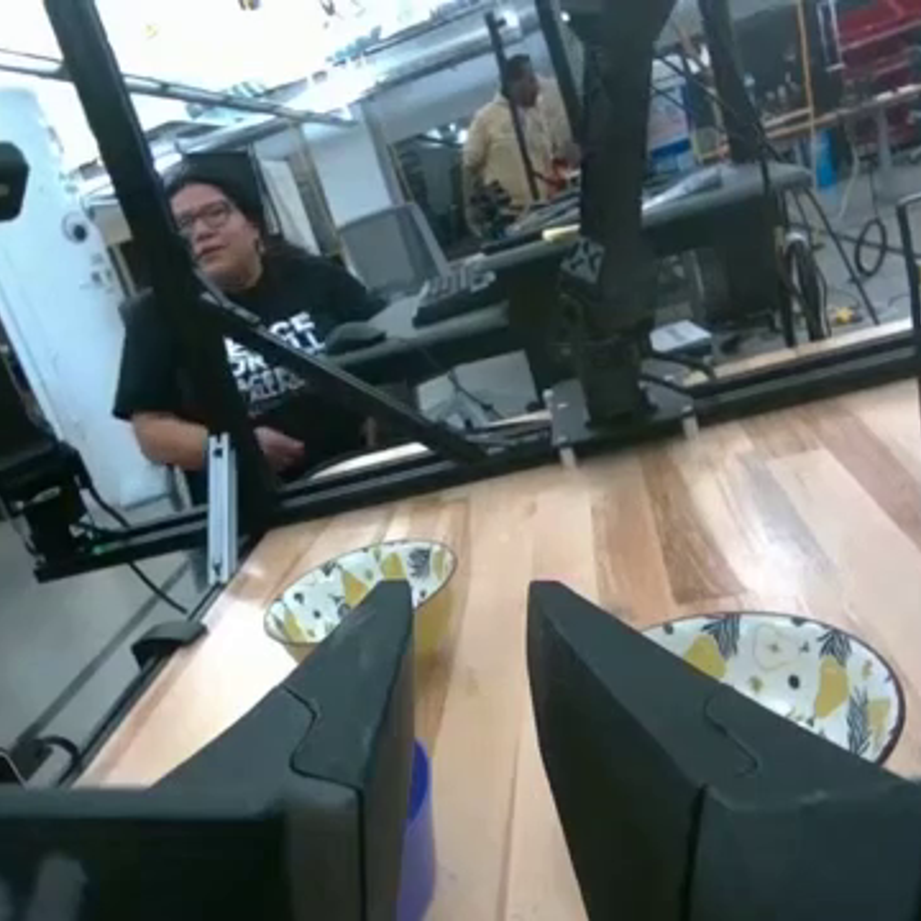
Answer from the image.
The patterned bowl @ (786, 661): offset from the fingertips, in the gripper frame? right: 0.148 m, down: 0.134 m and forward: 0.187 m
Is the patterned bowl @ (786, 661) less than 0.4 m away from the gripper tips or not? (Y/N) Y
